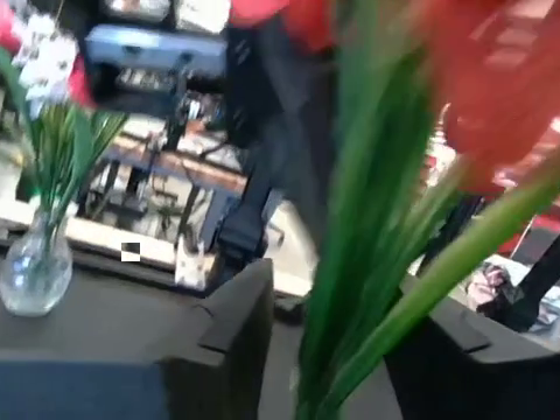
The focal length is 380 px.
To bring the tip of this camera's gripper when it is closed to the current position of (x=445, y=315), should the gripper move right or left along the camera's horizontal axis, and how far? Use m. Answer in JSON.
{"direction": "right", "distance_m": 0.018}

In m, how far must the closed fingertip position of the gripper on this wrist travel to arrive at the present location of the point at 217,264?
0.56

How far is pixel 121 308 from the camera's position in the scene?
1.724 feet

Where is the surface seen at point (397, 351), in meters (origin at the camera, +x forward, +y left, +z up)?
(0.084, -0.027, -0.032)

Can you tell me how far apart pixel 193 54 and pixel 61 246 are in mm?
409

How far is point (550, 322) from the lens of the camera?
96.64 inches

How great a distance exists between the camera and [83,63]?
150 millimetres

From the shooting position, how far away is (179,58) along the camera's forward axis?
0.464 ft

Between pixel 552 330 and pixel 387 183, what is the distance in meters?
3.12

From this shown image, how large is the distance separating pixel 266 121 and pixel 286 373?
18.56 inches

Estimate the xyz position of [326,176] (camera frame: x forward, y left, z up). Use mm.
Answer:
(90, -11, 8)

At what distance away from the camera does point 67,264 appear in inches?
18.47

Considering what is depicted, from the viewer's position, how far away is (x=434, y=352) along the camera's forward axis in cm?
6.8

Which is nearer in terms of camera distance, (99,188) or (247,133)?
(247,133)

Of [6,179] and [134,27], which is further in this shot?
[6,179]

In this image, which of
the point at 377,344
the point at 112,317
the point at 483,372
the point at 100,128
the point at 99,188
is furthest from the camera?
the point at 99,188

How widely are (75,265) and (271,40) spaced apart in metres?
0.57

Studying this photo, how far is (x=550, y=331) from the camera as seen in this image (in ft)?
8.13

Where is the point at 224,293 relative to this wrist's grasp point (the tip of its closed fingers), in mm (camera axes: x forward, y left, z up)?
(-29, 25, 2)

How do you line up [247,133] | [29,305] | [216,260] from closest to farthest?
[247,133] < [29,305] < [216,260]

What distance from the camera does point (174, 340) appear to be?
0.203 ft

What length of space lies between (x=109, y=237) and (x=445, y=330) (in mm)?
713

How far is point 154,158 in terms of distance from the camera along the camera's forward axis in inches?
61.12

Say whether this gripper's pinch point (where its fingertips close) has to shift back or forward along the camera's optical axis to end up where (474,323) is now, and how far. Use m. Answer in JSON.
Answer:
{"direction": "back", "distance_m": 0.042}

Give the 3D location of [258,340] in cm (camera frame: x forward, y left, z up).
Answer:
(7.8, 0.4, -2.7)

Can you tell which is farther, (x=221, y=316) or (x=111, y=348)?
(x=111, y=348)

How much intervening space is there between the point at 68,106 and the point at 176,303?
0.33 metres
